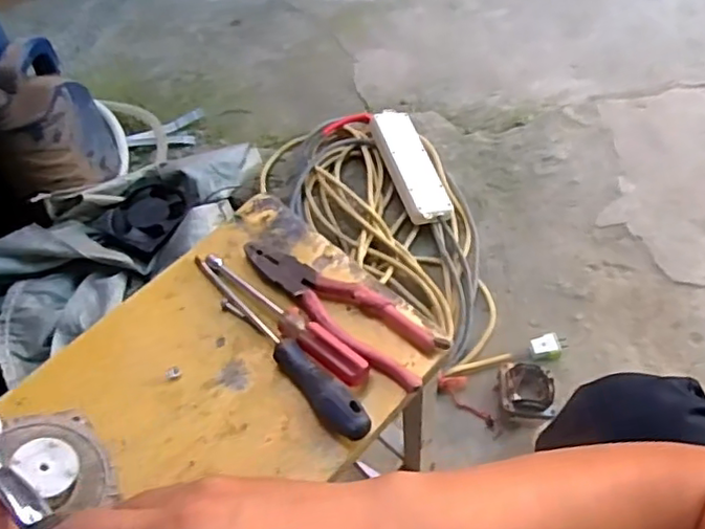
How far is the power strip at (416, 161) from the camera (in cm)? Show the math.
Opposite edges: (382, 111), (435, 221)
Real size parallel to the image plane ~ 21.9 cm
Apparent size = sqrt((435 - 382)**2 + (221 - 111)**2) = 122 px
Focal length ~ 650 px
Distance = focal length * real size / apparent size = 650 * 21.9 / 122 = 116.7 cm
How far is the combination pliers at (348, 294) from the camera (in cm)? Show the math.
Opposite edges: (244, 247), (422, 380)
Real size parallel to the image plane ~ 18.4 cm
Apparent size = sqrt((422 - 244)**2 + (380 - 247)**2) = 222 px
Distance = focal length * real size / apparent size = 650 * 18.4 / 222 = 53.9 cm
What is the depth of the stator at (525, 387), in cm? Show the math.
Opposite edges: (496, 391), (555, 391)
Real size parallel to the image plane ~ 8.8 cm
Apparent size = 555 - 496 = 59 px
Distance = focal length * real size / apparent size = 650 * 8.8 / 59 = 96.9 cm
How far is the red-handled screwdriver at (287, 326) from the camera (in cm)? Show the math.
Opposite edges: (208, 255), (366, 381)
Real size parallel to the image plane ~ 16.5 cm
Apparent size = sqrt((366 - 208)**2 + (381 - 255)**2) = 202 px
Distance = focal length * real size / apparent size = 650 * 16.5 / 202 = 53.1 cm
